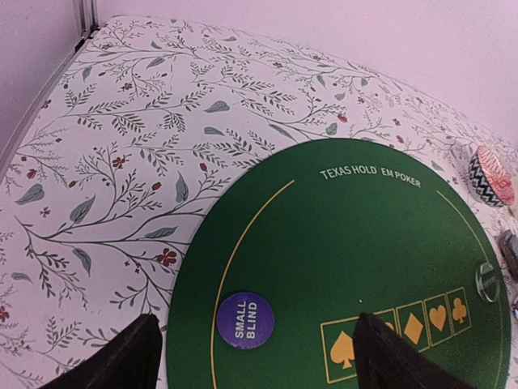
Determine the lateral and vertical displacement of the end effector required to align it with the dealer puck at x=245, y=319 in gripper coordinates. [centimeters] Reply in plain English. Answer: The alignment correction needed for the dealer puck at x=245, y=319 in the tool frame is 0.9 cm left and 9.1 cm down.
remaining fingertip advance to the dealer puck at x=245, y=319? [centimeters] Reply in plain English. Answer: Projected onto the approach axis, the distance from the fingertips to the dealer puck at x=245, y=319 comes to 7.6 cm.
